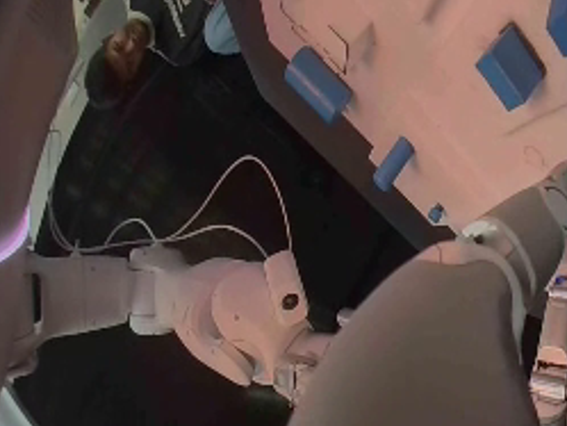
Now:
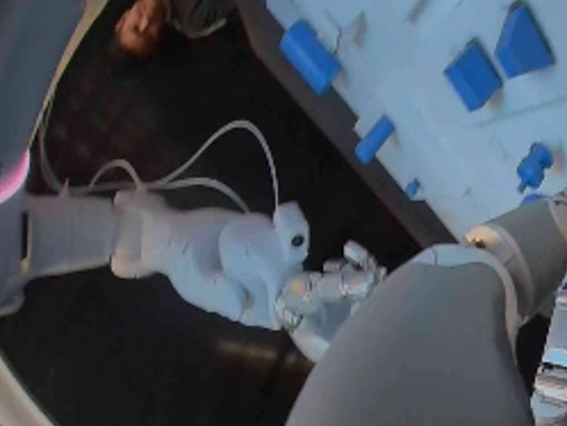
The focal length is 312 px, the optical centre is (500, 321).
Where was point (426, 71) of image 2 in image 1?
[450, 74]
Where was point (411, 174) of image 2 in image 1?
[432, 198]
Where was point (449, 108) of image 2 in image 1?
[480, 112]
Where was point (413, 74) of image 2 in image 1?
[432, 83]
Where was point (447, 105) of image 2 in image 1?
[477, 110]
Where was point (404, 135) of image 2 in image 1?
[424, 156]
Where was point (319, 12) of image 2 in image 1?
[324, 31]
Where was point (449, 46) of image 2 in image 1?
[478, 38]
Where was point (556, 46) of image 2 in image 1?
out of view
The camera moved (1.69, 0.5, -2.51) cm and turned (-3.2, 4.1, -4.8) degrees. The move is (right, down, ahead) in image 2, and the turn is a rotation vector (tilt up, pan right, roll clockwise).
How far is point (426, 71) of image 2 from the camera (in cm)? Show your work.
Match in image 1: (450, 74)
Lens distortion: too large to triangulate
Depth by eye: about 17.7 cm
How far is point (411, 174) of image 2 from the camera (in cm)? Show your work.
Match in image 1: (432, 198)
Lens distortion: too large to triangulate
Depth by eye: about 33.7 cm
